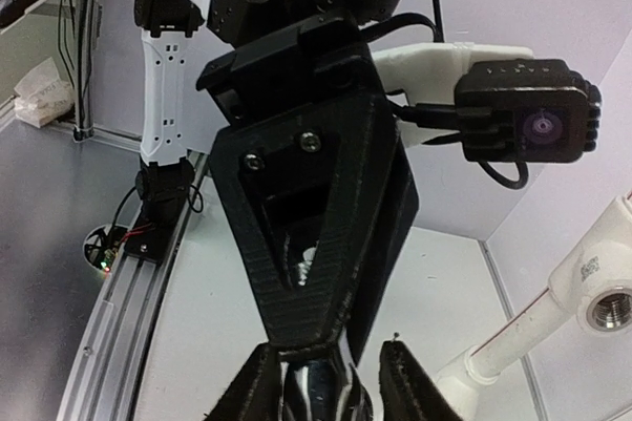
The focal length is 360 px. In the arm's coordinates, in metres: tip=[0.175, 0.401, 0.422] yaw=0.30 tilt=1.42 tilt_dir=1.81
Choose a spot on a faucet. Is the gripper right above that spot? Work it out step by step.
Faucet: pixel (327, 400)
Going straight down, the gripper lands at: (336, 357)
Error right in the picture ≈ -0.006 m
Error up in the picture ≈ -0.017 m
Picture right, in the arm's axes = (cos(yaw), sin(yaw)) = (cos(0.30), sin(0.30)) = (0.955, 0.296)
Picture up, in the arm's axes = (-sin(yaw), cos(yaw)) = (-0.296, 0.955)
Move = error right × picture right + error up × picture up = -0.006 × (0.955, 0.296) + (-0.017) × (-0.296, 0.955) = (-0.001, -0.018) m
Goal = tip + move = (0.175, 0.401) + (-0.001, -0.018) = (0.174, 0.383) m
Length of the move = √((-0.001)² + (-0.018)²) = 0.018 m
Lined up (within 0.02 m)? 0.018 < 0.02, so yes
